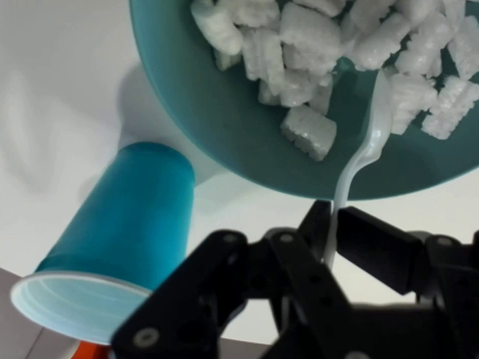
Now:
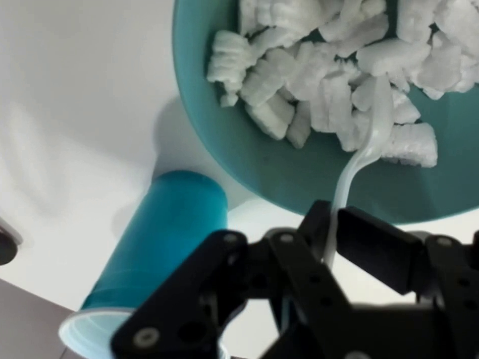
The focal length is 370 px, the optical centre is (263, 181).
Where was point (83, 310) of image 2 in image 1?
[36, 273]
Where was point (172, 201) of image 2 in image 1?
[136, 171]
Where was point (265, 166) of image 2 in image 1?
[224, 134]
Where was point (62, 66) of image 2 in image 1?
[20, 27]
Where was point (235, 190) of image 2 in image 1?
[203, 164]
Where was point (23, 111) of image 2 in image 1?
out of view
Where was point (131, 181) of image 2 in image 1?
[97, 152]
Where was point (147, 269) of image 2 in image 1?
[105, 235]
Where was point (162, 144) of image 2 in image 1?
[127, 114]
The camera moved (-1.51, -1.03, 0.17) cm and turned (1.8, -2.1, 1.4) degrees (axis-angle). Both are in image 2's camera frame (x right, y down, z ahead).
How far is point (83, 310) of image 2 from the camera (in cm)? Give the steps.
Match in image 1: (36, 273)
Lens distortion: small
With the camera's turn undone = (36, 273) rotated by (-1.8, 2.1, -1.4) degrees = (55, 289)
Parallax in x = 55 - 83 = -28 px
Pixels from centre = 55 - 263 = -208 px
Depth = (focal length * move right - pixels from centre * move ahead) / parallax = (370 * (-1.51) - (-208) * 0.17) / (-28) = (-558.7 - (-35.36)) / (-28) = -523.34 / (-28) = 18.7 cm
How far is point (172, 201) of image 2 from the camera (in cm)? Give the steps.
Match in image 1: (136, 171)
Lens distortion: small
With the camera's turn undone = (136, 171) rotated by (-1.8, 2.1, -1.4) degrees = (151, 186)
Parallax in x = 151 - 172 = -21 px
Pixels from centre = 151 - 263 = -112 px
Depth = (focal length * move right - pixels from centre * move ahead) / parallax = (370 * (-1.51) - (-112) * 0.17) / (-21) = (-558.7 - (-19.04)) / (-21) = -539.66 / (-21) = 25.7 cm
